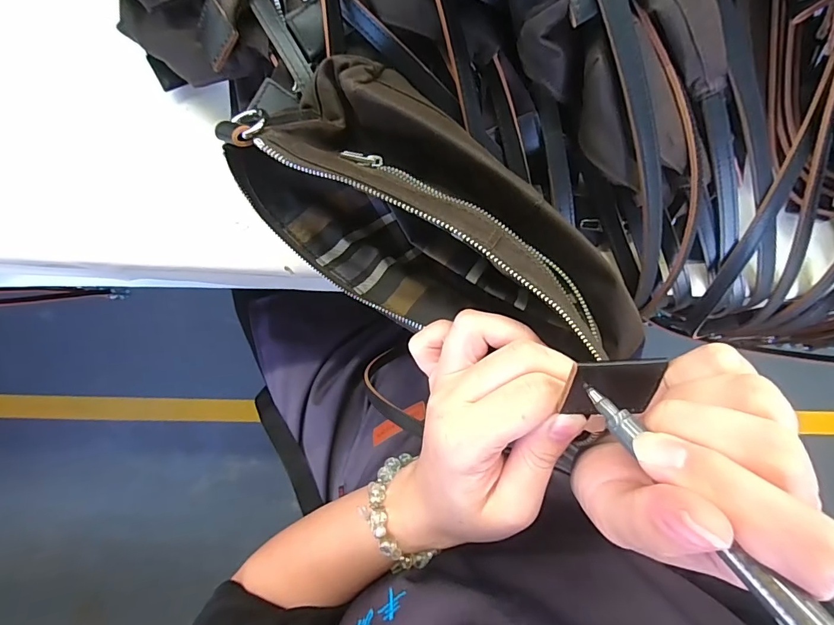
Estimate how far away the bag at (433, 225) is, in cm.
21.4
